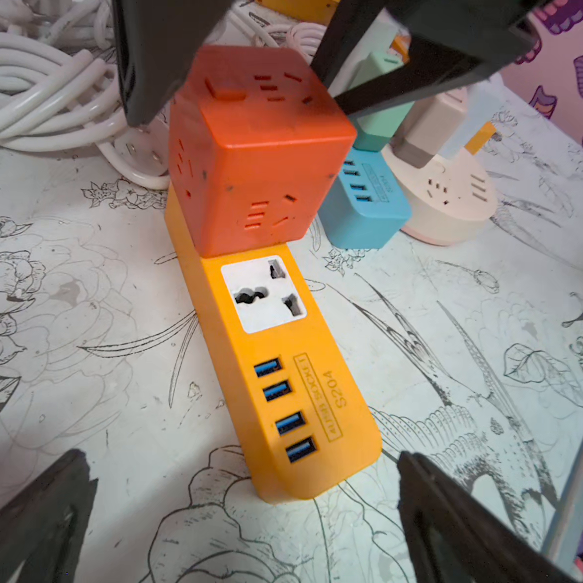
Determine whether the socket at pixel (303, 422) is within 3 inches of the end-effector fingertips.
=> Yes.
Guess how far the plug at pixel (366, 208) is from the lens. Give it in inches.
=> The plug at pixel (366, 208) appears at a camera distance of 8.1 inches.
If I want the fingers aimed exactly at the plug at pixel (366, 208), how do I shift them without going forward? Give it in inches.
=> Aligning the claw with the plug at pixel (366, 208) in the gripper frame takes 2.9 inches right and 1.3 inches up.
